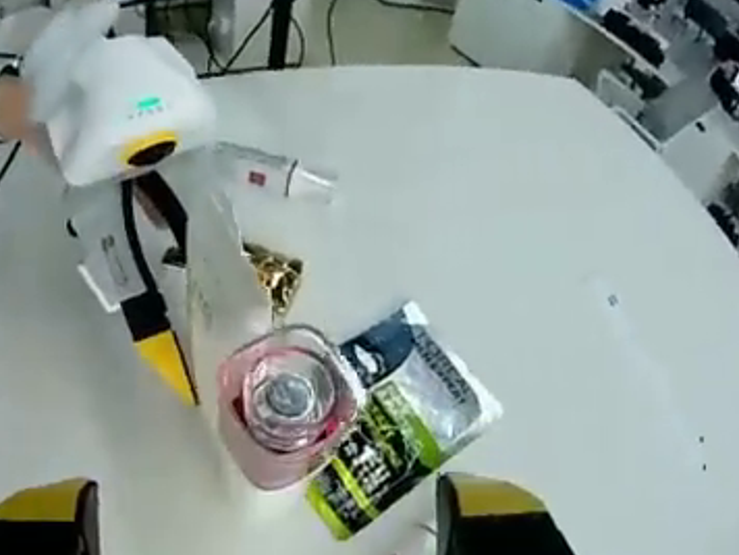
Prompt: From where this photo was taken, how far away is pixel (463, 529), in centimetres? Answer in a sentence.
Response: The camera is 8.6 centimeters from pixel (463, 529).

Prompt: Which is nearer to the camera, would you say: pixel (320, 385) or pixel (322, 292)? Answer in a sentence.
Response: Pixel (320, 385) is closer.

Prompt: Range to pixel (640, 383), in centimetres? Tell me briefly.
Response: 39.2 centimeters or so.

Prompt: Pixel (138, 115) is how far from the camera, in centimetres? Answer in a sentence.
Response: Its depth is about 13.9 centimeters.

